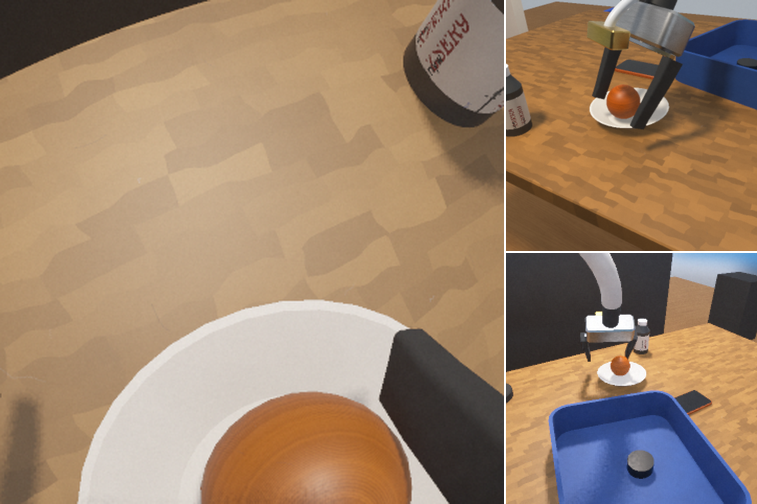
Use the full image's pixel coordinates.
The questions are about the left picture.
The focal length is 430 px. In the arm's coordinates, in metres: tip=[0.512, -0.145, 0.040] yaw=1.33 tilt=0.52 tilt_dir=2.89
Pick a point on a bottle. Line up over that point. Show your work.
Bottle: pixel (489, 52)
Where the gripper would land: (188, 368)
Error right in the image ≈ 0.112 m
Error up in the image ≈ 0.108 m
Image right, in the arm's axes = (cos(yaw), sin(yaw)) = (cos(1.33), sin(1.33)) = (0.238, 0.971)
Image up, in the arm's axes = (-sin(yaw), cos(yaw)) = (-0.971, 0.238)
Move = error right × image right + error up × image up = 0.112 × (0.238, 0.971) + 0.108 × (-0.971, 0.238) = (-0.078, 0.134) m
New position = tip + move = (0.512, -0.145) + (-0.078, 0.134) = (0.434, -0.011) m
Distance to move = √((-0.078)² + 0.134²) = 0.155 m
Lined up already (within 0.02 m)? 0.155 ≥ 0.02, so no
